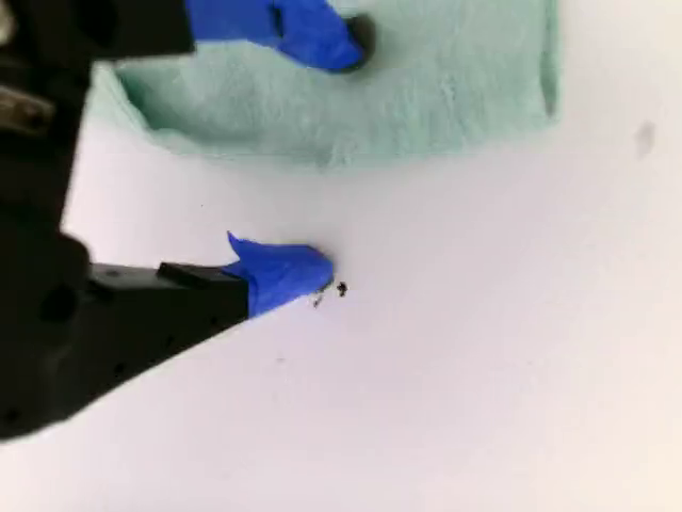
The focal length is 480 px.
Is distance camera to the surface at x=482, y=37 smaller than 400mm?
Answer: yes
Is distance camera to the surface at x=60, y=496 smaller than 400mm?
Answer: yes
